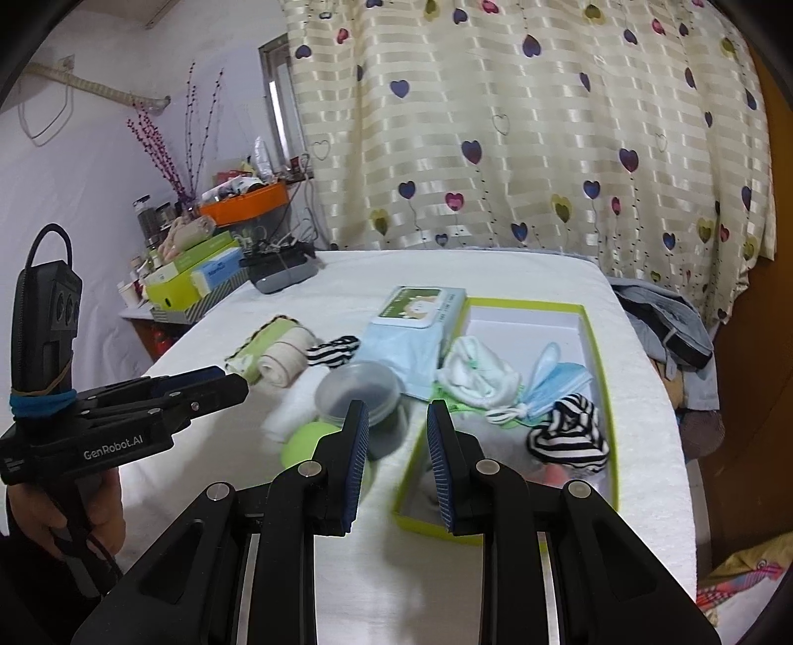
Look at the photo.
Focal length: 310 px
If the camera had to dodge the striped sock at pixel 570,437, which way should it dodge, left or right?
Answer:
Left.
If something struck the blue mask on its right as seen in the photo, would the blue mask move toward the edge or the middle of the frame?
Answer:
The middle.
